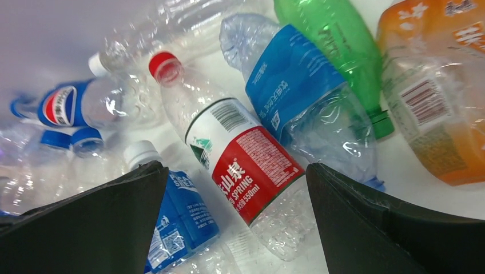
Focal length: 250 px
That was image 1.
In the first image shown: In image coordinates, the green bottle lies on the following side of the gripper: right.
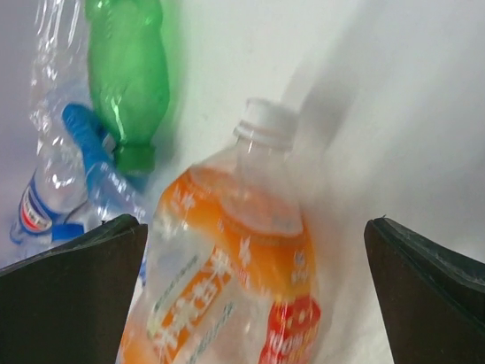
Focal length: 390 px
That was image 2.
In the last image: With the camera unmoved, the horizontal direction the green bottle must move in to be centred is right.
